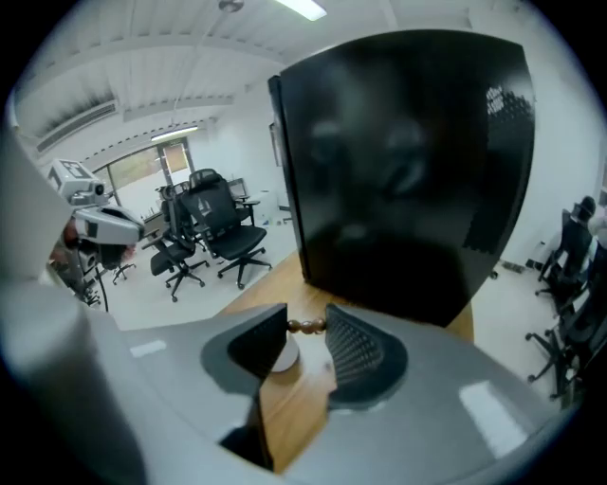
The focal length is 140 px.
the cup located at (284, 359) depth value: 0.21 meters
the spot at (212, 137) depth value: 3.64 meters
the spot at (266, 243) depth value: 2.06 meters
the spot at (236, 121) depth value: 2.77 meters
